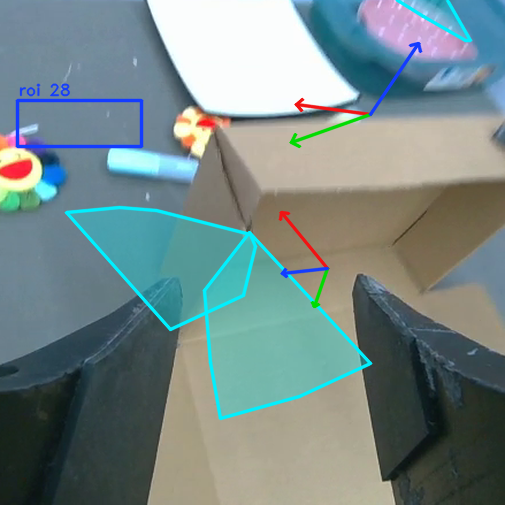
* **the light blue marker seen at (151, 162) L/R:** Left.
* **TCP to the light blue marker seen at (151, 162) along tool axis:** 23.5 cm.
